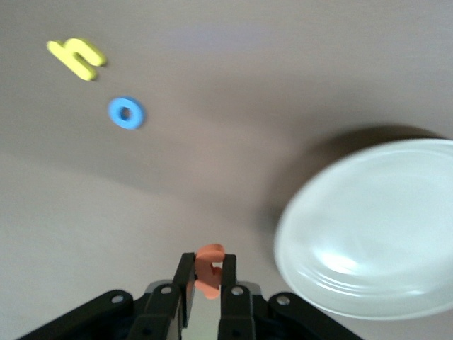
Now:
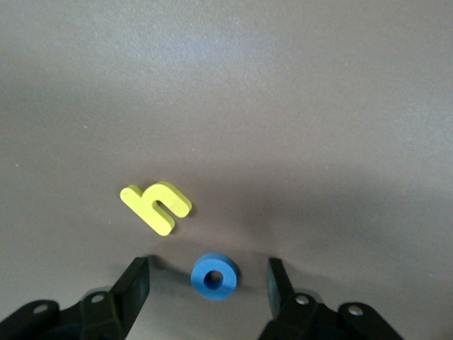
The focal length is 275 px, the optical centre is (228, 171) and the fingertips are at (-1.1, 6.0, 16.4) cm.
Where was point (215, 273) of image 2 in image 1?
[126, 110]
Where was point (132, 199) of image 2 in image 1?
[57, 49]
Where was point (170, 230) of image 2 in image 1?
[89, 76]
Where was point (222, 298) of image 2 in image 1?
[132, 127]
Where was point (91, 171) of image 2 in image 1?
[22, 26]
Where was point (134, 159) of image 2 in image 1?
[56, 18]
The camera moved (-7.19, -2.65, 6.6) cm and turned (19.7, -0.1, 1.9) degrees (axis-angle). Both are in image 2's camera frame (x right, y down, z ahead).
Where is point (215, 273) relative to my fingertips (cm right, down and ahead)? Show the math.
In image 1: (126, 110)
Lens distortion: small
Without the rotation = (126, 110) rotated by (-19.7, 0.1, -1.9) degrees = (128, 209)
Shift in x = 128 − 215 = -87 px
Pixels from centre = 128 − 228 = -100 px
Depth = (focal length × move right − pixels from centre × move ahead) / shift = (275 × (-7.19) − (-100) × 6.6) / (-87) = (-1977.25 − (-660)) / (-87) = -1317.25 / (-87) = 15.1 cm
Right of the camera = (x − centre x) × depth / focal length = (215 − 228) × 15.1 / 275 = -0.7 cm
Down from the camera = (y − centre y) × depth / focal length = (273 − 171) × 15.1 / 275 = 5.6 cm
Offset = (right, down, depth) − fingertips = (-0.7, 5.6, 15.1) − (-1.1, 6.0, 16.4) = (0.4, -0.4, -1.3) cm
Would closing now pinch that exact spot? yes
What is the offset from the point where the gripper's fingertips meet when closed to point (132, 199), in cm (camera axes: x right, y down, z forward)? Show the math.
In image 1: (57, 49)
Lens distortion: small
Without the rotation = (57, 49) rotated by (-19.7, 0.1, -1.9) degrees = (69, 156)
Shift in x = 69 − 132 = -63 px
Pixels from centre = 69 − 228 = -159 px
Depth = (focal length × move right − pixels from centre × move ahead) / shift = (275 × (-7.19) − (-159) × 6.6) / (-63) = (-1977.25 − (-1049.4)) / (-63) = -927.85 / (-63) = 14.7 cm
Right of the camera = (x − centre x) × depth / focal length = (132 − 228) × 14.7 / 275 = -5.1 cm
Down from the camera = (y − centre y) × depth / focal length = (199 − 171) × 14.7 / 275 = 1.5 cm
Offset = (right, down, depth) − fingertips = (-5.1, 1.5, 14.7) − (-1.1, 6.0, 16.4) = (-4.0, -4.5, -1.7) cm
Would closing now pinch that exact spot? no
